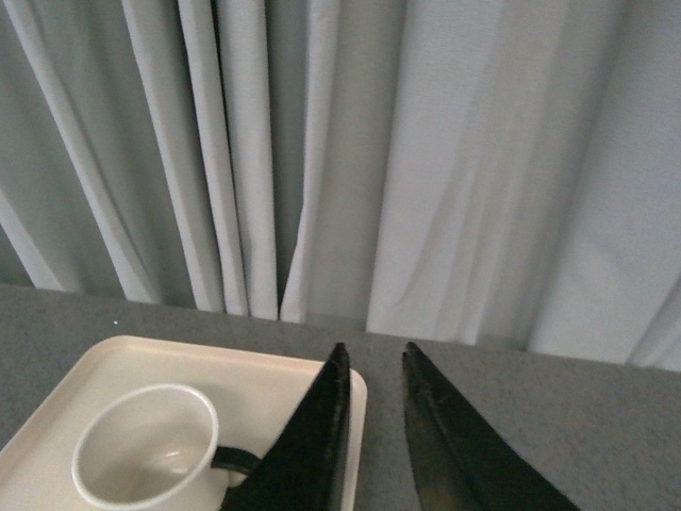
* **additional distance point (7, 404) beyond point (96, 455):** 13 cm
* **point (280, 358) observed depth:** 46 cm
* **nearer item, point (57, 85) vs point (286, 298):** point (57, 85)
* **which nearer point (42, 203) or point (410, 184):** point (410, 184)
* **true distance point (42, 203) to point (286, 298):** 31 cm
